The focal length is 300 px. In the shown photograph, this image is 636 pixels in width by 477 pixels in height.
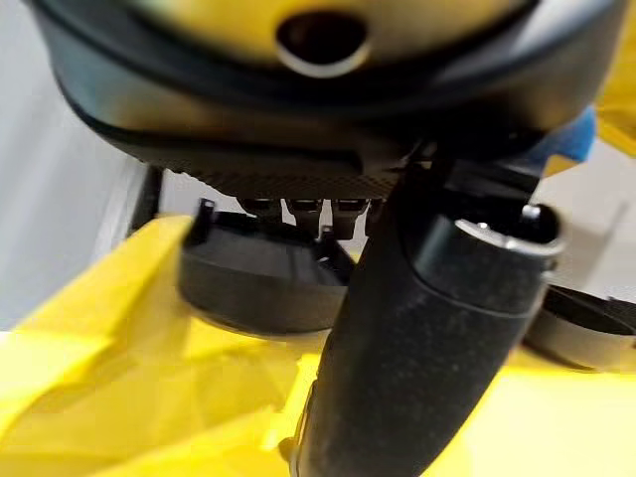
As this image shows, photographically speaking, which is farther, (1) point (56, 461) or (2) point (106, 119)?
(1) point (56, 461)

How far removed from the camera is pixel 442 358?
2.74 inches

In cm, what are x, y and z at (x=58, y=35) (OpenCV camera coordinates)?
(-4.0, -3.2, 4.3)

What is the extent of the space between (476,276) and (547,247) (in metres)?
0.014

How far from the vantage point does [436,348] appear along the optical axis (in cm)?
6.9

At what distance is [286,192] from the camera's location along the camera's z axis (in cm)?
9.6

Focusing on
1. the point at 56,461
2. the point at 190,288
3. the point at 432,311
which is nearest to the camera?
the point at 432,311

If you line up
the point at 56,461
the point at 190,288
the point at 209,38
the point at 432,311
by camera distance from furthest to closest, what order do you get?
the point at 190,288 > the point at 56,461 > the point at 432,311 > the point at 209,38

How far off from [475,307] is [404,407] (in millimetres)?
32

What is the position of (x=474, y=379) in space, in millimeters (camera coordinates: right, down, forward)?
(33, 30, 70)

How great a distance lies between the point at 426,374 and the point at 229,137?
2.68 inches

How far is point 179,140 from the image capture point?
6.1 cm

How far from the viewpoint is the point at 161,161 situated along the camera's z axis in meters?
0.066

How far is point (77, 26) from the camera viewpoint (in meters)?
0.042

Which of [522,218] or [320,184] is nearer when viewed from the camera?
[522,218]

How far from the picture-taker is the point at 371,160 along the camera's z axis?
66mm

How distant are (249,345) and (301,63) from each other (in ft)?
0.610

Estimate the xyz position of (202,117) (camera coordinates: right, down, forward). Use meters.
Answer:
(-0.024, -0.024, 0.055)

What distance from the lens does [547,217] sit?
0.209 ft

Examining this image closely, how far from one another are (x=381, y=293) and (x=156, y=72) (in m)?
0.061

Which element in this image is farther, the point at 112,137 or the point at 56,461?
the point at 56,461

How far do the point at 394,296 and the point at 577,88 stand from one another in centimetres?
5.2

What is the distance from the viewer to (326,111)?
5.2 cm
